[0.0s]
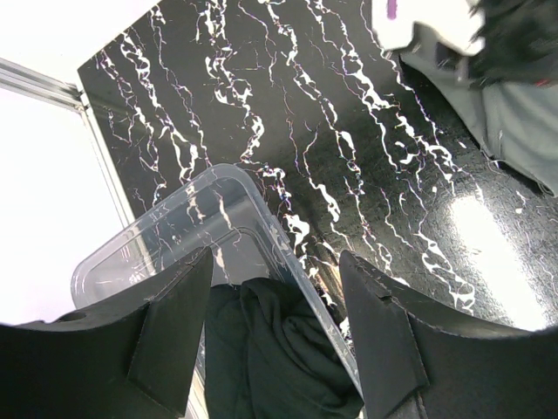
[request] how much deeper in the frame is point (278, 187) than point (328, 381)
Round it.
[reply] Approx. 0.09 m
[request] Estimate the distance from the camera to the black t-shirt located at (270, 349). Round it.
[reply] Approx. 0.38 m
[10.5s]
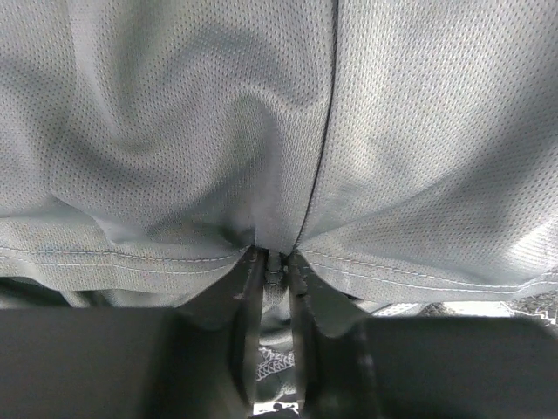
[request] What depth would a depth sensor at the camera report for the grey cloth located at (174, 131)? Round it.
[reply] Approx. 0.11 m
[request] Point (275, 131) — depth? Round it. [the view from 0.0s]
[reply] Approx. 0.47 m
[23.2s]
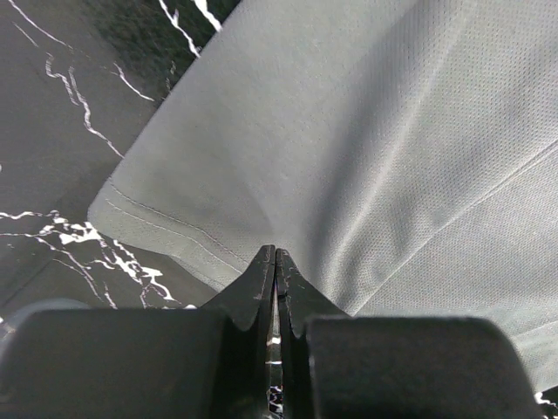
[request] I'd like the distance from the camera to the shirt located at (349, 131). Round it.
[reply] Approx. 0.14 m
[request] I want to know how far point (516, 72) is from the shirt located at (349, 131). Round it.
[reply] Approx. 0.07 m
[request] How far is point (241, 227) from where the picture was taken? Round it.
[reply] Approx. 0.16 m
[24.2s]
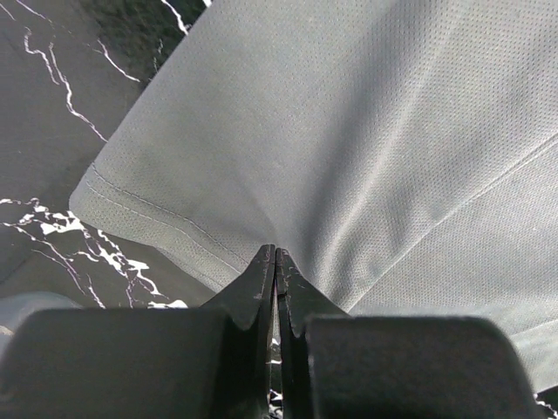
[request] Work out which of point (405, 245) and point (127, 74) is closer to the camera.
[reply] Point (127, 74)
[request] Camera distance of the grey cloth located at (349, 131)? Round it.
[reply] Approx. 0.13 m
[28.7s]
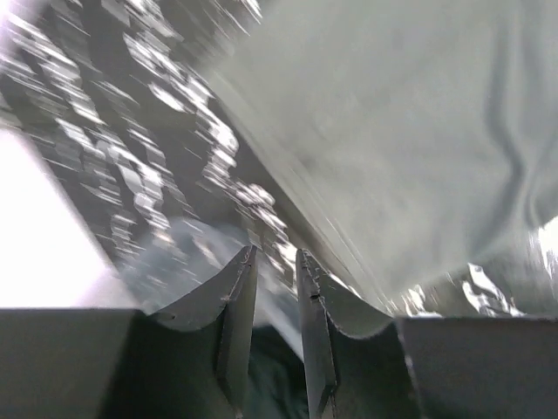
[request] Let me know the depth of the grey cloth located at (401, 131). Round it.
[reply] Approx. 0.29 m
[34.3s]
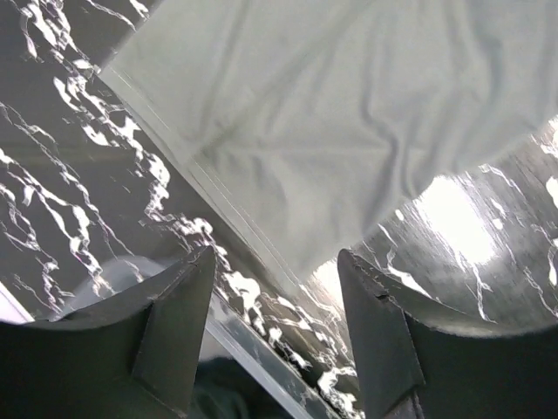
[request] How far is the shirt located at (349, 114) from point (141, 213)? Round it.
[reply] Approx. 0.23 m
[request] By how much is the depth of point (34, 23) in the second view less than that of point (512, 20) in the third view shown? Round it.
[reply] 0.02 m
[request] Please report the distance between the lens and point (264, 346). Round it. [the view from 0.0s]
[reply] Approx. 0.39 m
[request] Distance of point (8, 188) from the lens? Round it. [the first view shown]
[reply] Approx. 0.44 m
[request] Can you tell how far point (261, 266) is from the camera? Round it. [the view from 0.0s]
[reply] Approx. 0.47 m
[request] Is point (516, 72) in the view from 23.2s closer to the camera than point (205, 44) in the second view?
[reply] No
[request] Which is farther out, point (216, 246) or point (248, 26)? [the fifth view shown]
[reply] Point (216, 246)
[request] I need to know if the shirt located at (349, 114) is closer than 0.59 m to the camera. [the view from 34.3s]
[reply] Yes
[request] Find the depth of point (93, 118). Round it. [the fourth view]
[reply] Approx. 0.13 m
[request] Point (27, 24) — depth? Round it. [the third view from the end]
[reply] Approx. 0.11 m
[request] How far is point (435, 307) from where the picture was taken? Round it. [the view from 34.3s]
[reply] Approx. 0.08 m
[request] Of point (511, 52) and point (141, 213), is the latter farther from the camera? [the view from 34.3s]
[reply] Yes
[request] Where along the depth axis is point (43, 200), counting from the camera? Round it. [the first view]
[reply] Approx. 0.48 m
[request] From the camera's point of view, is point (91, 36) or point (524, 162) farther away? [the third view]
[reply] Point (524, 162)
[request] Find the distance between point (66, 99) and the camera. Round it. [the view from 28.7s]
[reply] Approx. 0.39 m
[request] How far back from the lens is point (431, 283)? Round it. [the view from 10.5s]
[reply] Approx. 0.15 m
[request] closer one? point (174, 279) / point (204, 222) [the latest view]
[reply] Point (174, 279)
